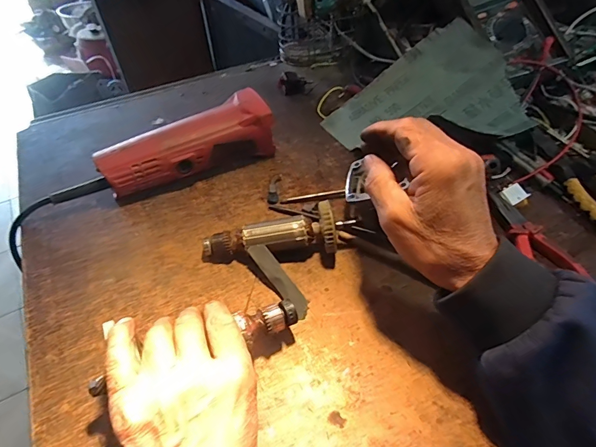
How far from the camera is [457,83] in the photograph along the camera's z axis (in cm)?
51.9

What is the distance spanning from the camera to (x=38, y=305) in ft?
1.155

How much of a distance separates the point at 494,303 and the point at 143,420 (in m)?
0.228

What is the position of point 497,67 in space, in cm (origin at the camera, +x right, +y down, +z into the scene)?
(25.7, -20.1, 51.9)

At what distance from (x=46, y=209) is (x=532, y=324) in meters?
0.473

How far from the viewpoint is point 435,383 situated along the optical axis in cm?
31.2

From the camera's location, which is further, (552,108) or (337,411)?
(552,108)

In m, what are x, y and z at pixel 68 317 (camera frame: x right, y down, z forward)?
(-0.207, 0.085, 0.345)

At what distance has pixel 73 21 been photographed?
230.1 centimetres

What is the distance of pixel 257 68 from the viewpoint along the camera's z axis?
0.670 m

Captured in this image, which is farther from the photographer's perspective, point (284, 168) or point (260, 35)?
point (260, 35)

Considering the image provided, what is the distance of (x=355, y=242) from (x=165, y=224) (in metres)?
0.204

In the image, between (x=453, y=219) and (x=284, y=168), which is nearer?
(x=453, y=219)

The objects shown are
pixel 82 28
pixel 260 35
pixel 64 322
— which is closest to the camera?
pixel 64 322

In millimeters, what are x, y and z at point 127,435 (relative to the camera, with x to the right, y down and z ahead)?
(-96, 120, 216)

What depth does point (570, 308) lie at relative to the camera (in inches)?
9.78

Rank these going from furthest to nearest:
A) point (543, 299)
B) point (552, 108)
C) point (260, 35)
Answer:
1. point (260, 35)
2. point (552, 108)
3. point (543, 299)

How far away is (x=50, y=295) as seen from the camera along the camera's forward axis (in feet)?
1.179

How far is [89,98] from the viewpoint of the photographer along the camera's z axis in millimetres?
1908

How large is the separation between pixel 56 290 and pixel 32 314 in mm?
28

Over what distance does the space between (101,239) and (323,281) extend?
0.774ft

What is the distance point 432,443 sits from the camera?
28.3cm

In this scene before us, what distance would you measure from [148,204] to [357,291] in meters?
0.252
